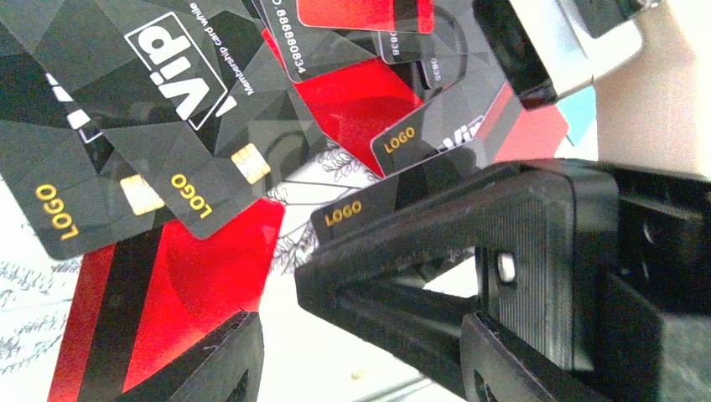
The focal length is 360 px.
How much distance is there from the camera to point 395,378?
16.4cm

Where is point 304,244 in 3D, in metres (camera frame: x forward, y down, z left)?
(0.132, 0.016, 0.019)

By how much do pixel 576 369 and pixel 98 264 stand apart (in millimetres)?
127

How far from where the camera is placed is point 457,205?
9.2cm

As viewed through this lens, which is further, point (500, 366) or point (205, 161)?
point (205, 161)

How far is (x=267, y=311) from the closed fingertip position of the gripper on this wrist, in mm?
49

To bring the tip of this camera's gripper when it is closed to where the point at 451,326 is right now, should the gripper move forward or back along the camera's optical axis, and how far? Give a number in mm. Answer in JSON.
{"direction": "forward", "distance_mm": 20}

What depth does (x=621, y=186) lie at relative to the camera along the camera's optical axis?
0.092m

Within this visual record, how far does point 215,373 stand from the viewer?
0.212 ft

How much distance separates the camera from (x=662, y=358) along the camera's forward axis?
2.61 inches

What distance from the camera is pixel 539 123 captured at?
0.598 ft

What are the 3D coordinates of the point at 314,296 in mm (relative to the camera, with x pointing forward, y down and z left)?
(114, 30, 13)

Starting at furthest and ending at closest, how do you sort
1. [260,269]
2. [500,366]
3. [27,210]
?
[260,269] > [27,210] > [500,366]

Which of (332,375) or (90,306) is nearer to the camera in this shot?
(90,306)

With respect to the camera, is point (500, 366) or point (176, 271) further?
point (176, 271)

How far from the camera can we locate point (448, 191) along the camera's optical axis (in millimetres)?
123

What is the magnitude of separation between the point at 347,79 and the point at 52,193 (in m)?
0.094

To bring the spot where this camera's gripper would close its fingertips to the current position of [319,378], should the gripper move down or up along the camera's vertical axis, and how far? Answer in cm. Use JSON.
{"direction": "down", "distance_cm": 3.7}

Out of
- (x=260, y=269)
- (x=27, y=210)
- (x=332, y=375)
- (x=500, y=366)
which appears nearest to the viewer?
(x=500, y=366)

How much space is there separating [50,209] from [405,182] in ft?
0.376

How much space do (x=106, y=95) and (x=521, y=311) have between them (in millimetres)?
121

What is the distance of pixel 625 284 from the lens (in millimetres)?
73

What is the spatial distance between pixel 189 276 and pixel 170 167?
0.114ft

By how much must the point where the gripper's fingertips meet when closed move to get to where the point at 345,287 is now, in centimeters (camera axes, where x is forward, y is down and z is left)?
(2.0, -0.7, 0.6)

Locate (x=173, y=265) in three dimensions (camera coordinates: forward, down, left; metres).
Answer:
(0.112, 0.020, 0.057)

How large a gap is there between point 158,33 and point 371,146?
0.076 m

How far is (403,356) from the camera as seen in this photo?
0.103 m
